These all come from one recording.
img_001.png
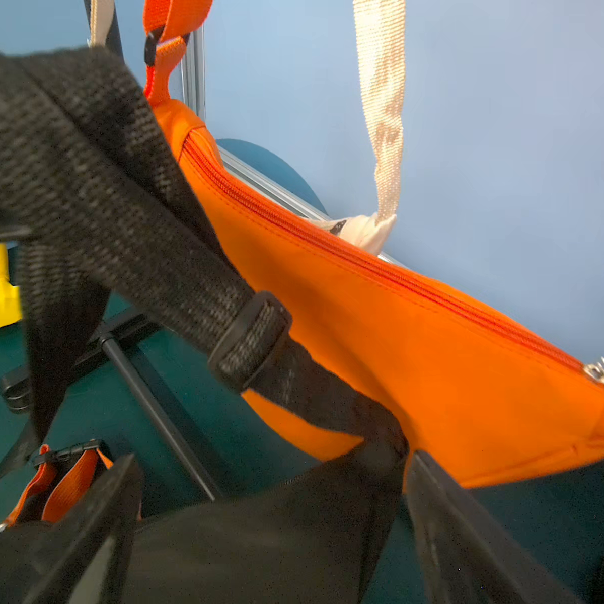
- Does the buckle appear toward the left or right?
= left
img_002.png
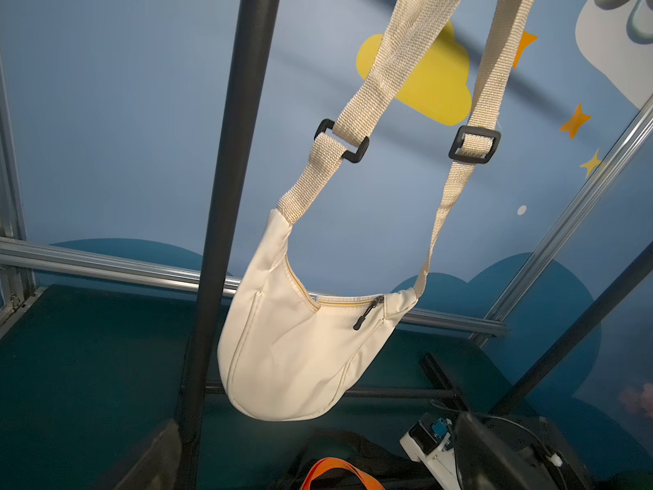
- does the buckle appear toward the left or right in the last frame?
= right
